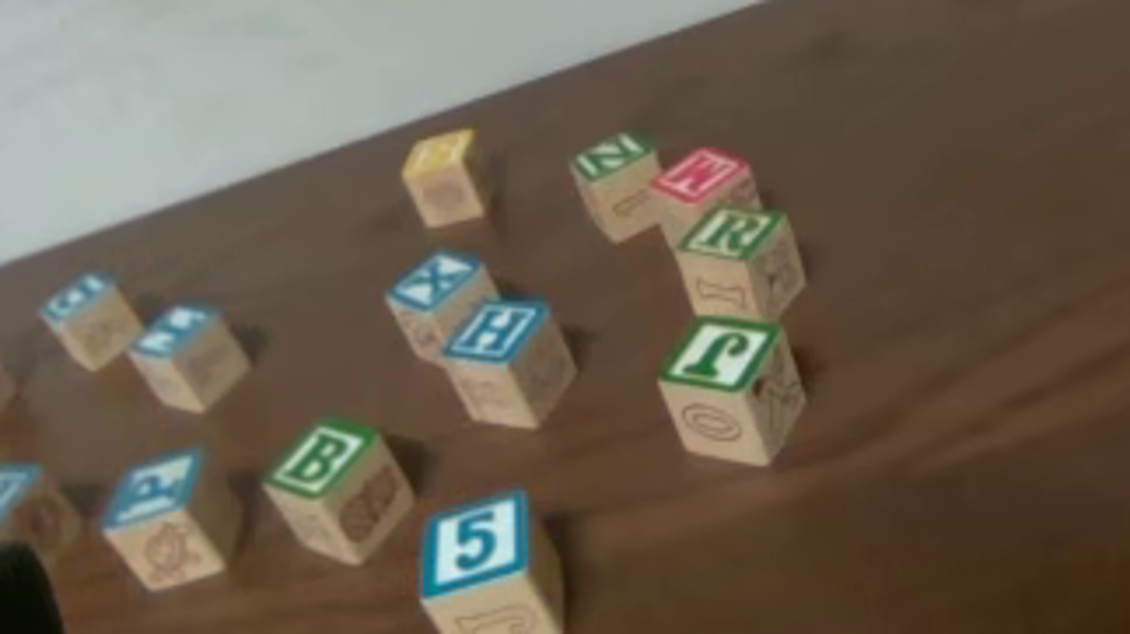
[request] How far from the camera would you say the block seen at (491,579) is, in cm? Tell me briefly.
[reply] Estimated at 29.1 centimeters.
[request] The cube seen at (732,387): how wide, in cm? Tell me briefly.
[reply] Around 4.2 centimeters across.
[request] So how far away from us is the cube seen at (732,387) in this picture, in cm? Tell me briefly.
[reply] Estimated at 32.2 centimeters.
